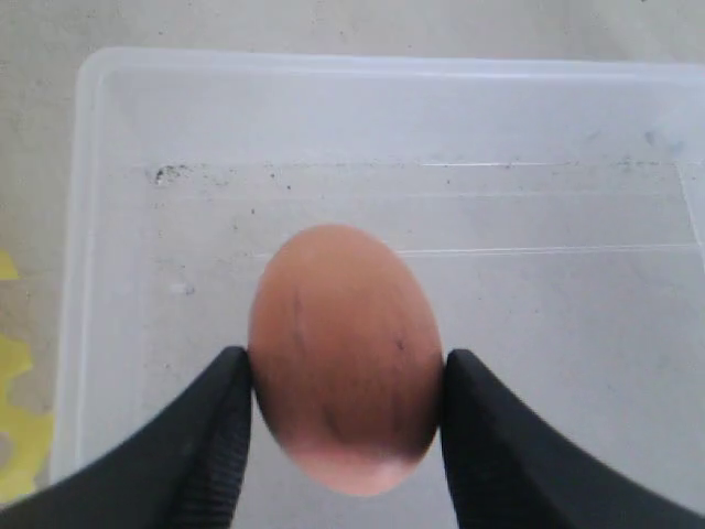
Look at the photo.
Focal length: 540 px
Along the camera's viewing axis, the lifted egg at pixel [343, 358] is 10 centimetres out.
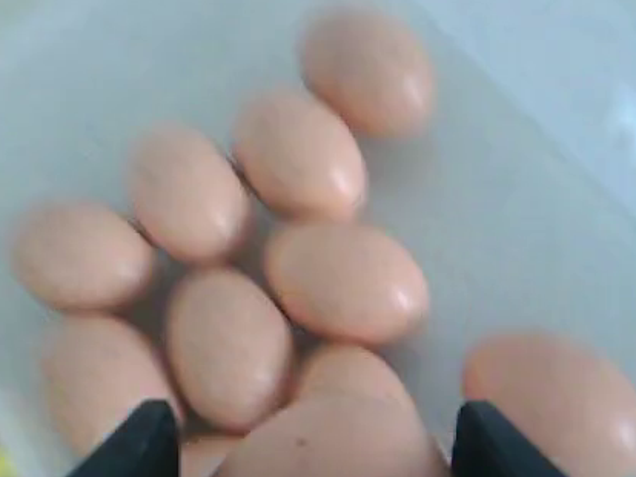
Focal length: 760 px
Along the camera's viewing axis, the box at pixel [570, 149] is 32 centimetres out.
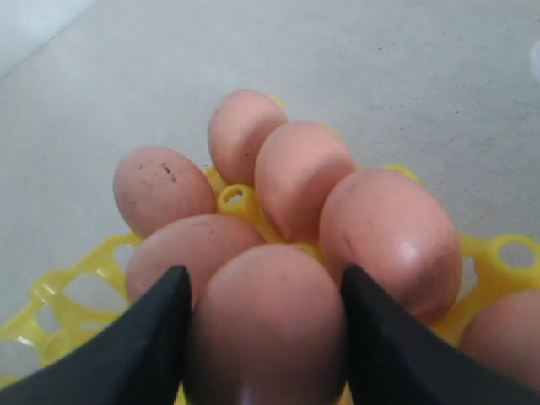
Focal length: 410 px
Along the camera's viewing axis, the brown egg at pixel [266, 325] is 9 centimetres out.
